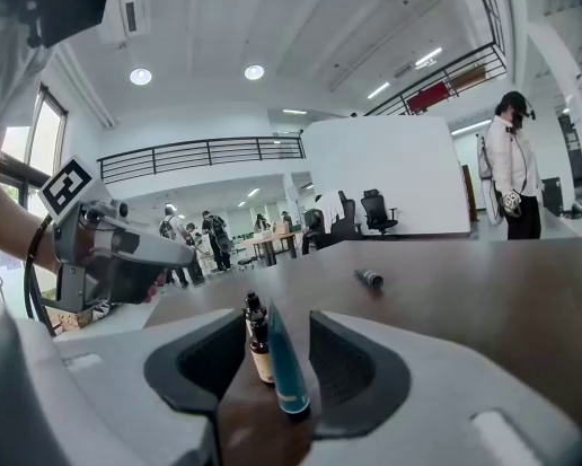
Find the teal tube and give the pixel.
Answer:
(284, 370)

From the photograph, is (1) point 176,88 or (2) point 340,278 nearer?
(2) point 340,278

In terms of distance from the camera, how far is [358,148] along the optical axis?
3501 millimetres

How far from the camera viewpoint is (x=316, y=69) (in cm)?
440.7

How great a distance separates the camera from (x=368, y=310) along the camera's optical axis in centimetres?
24.6

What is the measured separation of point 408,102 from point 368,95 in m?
3.843

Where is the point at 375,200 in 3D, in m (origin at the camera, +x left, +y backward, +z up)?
(-1.764, -3.357, 0.671)

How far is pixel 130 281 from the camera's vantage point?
0.423 ft

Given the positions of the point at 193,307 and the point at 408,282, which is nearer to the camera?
the point at 408,282

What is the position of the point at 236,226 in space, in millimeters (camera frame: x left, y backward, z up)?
(1995, -5998, 240)

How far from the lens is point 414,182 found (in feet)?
8.989

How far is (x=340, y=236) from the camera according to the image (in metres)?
2.160

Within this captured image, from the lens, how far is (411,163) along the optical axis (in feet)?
8.826

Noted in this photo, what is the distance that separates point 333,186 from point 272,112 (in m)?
3.809

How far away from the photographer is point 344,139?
3.705 m

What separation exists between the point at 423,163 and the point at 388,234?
158.9 cm

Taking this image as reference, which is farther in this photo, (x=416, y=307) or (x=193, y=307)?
(x=193, y=307)

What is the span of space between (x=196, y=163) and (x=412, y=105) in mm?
5923
